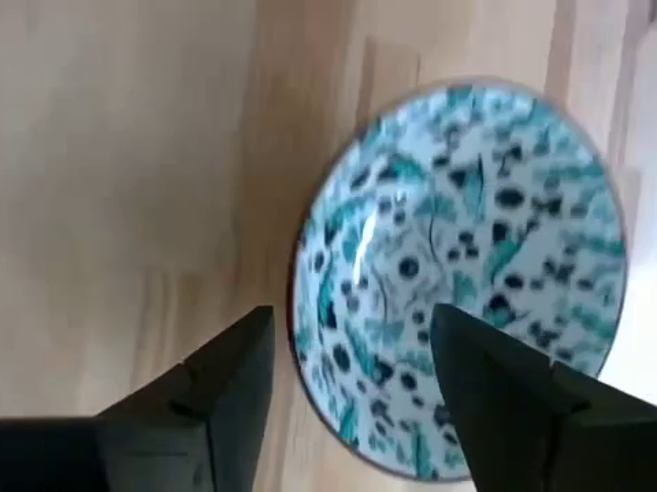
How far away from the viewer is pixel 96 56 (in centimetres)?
14.0

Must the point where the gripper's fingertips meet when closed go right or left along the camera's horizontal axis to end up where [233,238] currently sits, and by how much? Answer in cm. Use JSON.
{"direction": "left", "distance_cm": 4.2}

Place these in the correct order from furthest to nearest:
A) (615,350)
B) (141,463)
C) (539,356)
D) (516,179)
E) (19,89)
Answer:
(615,350)
(516,179)
(19,89)
(539,356)
(141,463)

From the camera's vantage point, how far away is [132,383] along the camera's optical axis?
151 mm

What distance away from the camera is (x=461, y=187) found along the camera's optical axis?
0.555 feet

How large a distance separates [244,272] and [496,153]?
9.9cm

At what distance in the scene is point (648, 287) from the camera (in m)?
0.239

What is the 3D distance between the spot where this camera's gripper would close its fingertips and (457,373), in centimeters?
2.9

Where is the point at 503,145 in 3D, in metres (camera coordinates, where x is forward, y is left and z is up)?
(0.150, -0.059, 0.034)

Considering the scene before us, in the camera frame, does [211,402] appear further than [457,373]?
No

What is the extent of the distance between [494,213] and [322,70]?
8.6cm

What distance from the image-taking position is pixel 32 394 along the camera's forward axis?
14.1cm

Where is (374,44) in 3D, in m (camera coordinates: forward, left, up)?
(0.174, -0.018, 0.080)

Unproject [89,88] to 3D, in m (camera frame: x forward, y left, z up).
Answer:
(0.140, 0.078, 0.052)

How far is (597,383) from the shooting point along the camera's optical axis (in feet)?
0.219

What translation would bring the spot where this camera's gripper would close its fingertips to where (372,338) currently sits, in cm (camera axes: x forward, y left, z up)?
(6.0, -1.0, -1.7)

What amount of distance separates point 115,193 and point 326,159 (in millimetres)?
77

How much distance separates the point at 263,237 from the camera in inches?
6.46

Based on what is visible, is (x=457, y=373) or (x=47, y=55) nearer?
(x=457, y=373)

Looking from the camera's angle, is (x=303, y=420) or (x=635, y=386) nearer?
(x=303, y=420)

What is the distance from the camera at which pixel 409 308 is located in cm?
17.7

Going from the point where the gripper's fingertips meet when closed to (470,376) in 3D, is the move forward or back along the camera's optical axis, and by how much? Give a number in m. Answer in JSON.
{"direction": "back", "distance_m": 0.025}

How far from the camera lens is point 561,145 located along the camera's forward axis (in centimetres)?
14.3

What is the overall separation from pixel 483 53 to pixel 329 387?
6.11 inches

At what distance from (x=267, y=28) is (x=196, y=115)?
4.2cm

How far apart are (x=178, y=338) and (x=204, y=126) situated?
2.99 inches

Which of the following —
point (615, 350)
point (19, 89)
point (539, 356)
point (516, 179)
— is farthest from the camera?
point (615, 350)
